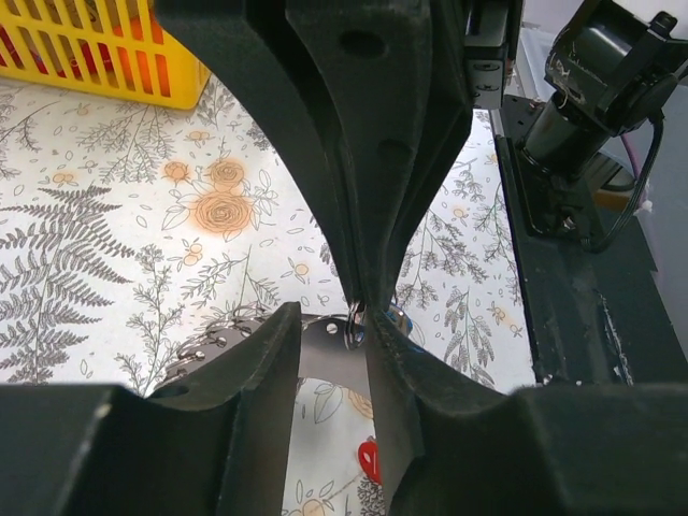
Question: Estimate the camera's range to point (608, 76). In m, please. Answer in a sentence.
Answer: Point (608, 76) lies at roughly 0.298m from the camera.

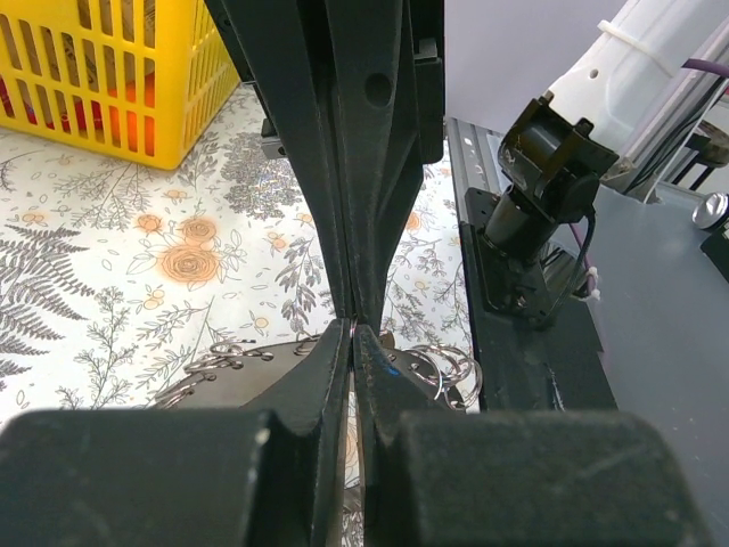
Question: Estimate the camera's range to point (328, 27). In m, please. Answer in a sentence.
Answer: Point (328, 27) lies at roughly 0.130m from the camera.

